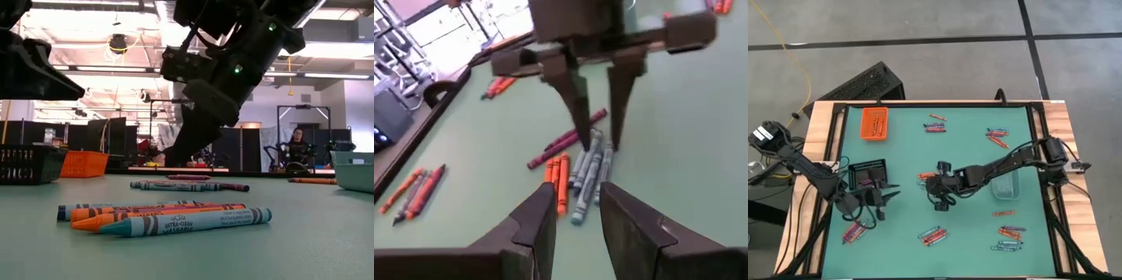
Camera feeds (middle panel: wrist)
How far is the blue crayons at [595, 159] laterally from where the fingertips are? The left/right displacement of the blue crayons at [595, 159] relative to the tool tip is 3.5 centimetres to the right.
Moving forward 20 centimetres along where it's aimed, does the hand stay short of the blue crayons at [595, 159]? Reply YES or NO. NO
